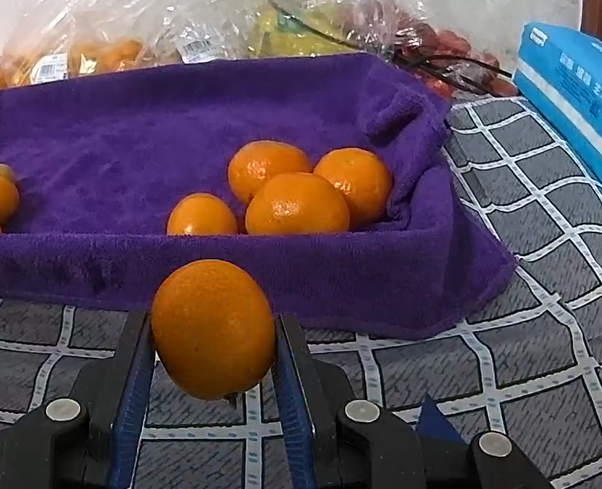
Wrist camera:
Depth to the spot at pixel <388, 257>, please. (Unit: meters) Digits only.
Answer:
0.17
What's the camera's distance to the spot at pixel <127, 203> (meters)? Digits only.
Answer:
0.24
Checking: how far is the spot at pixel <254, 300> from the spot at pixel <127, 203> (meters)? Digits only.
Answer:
0.16
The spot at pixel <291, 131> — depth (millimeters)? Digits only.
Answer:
295
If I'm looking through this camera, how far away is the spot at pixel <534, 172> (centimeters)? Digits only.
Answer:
25
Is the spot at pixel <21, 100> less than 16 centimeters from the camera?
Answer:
No
